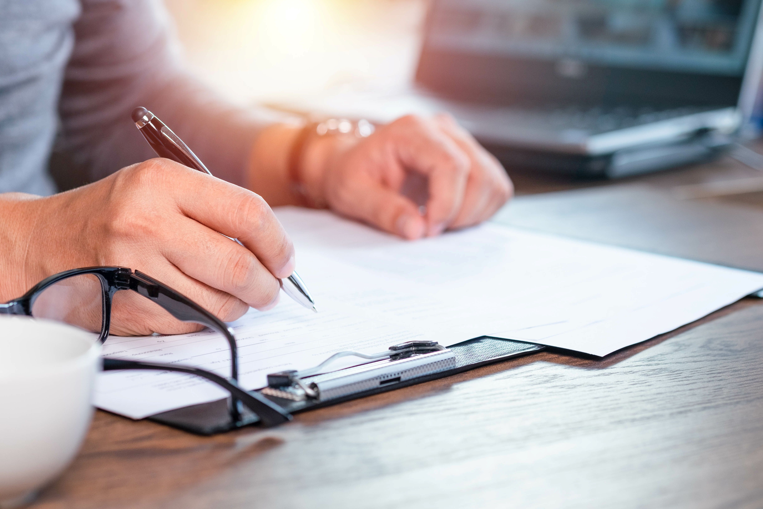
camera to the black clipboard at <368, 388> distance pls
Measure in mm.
about 498 millimetres
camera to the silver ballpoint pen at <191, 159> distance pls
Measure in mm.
about 584 millimetres
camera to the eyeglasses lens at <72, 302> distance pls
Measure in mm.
about 522 millimetres
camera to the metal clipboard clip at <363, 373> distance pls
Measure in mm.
about 498 millimetres
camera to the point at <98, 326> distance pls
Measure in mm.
about 542 millimetres
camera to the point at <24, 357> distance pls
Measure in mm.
about 422 millimetres
